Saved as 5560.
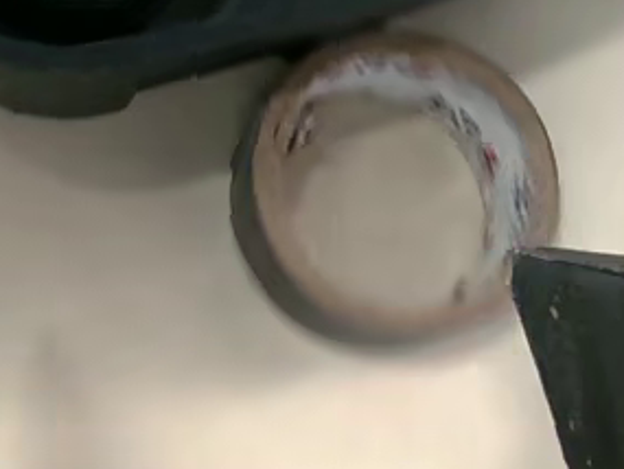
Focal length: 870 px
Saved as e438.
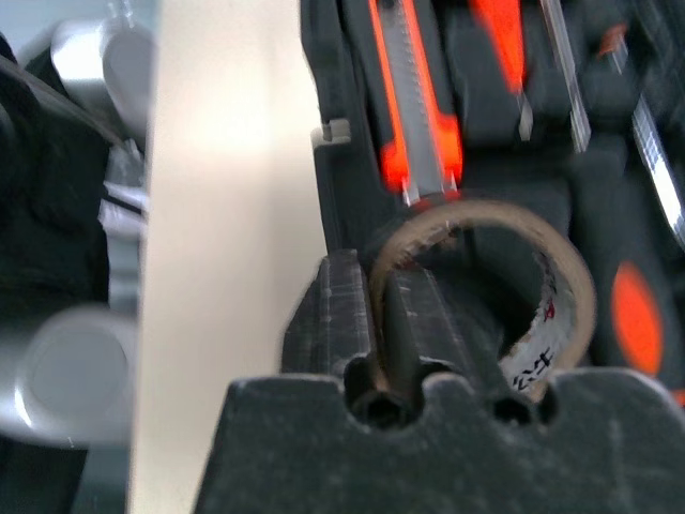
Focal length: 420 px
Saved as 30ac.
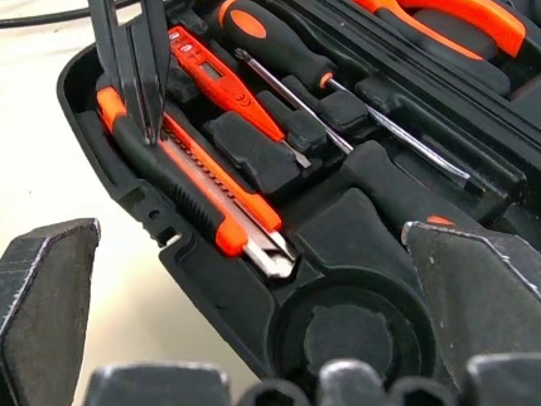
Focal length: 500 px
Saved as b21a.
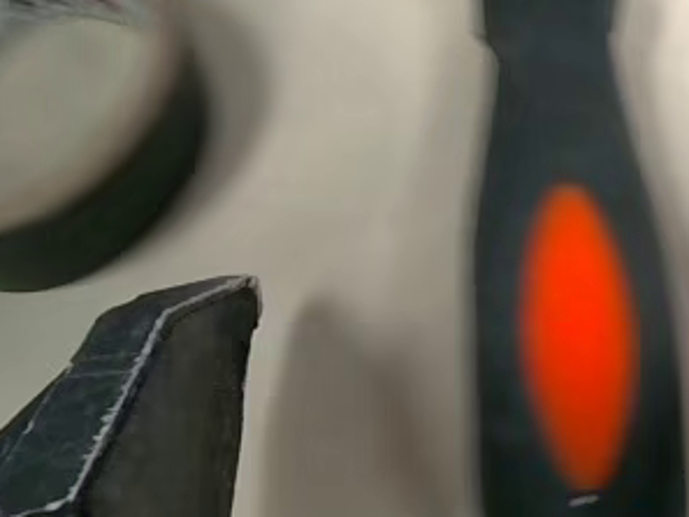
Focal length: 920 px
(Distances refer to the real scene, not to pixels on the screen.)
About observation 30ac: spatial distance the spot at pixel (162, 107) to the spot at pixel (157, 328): 9.8 centimetres.
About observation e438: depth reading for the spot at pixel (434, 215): 11.3 centimetres.
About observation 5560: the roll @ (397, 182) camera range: 14.2 centimetres.
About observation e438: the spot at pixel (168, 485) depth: 13.9 centimetres.
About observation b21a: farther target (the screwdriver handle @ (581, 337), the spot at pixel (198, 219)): The spot at pixel (198, 219).
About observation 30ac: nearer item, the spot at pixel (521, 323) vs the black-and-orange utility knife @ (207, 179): The spot at pixel (521, 323).
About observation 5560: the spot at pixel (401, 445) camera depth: 13.6 centimetres.
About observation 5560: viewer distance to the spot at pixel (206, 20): 11.9 centimetres.
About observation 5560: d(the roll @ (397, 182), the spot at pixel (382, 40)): 2.2 centimetres.
